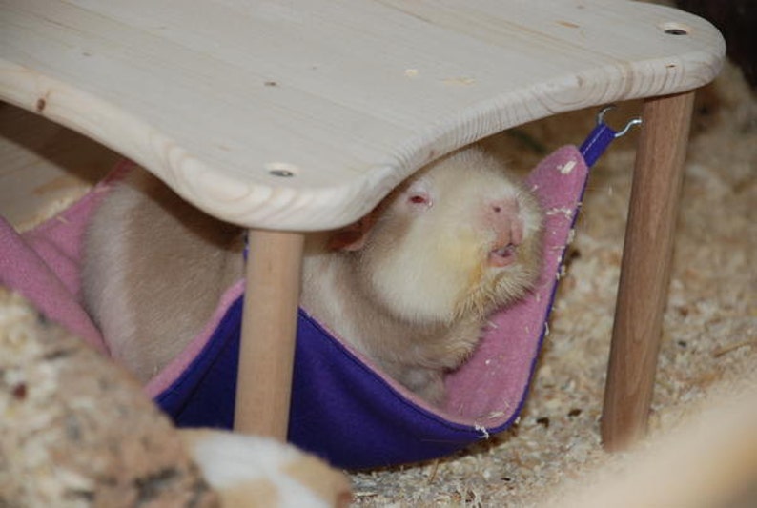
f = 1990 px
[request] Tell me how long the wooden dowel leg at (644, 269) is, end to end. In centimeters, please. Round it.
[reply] 17 cm.
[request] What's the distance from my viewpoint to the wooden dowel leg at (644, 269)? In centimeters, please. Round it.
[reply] 97 cm.
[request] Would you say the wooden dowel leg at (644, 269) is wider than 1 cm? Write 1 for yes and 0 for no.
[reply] 1
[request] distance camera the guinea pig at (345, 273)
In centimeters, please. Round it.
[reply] 91 cm.
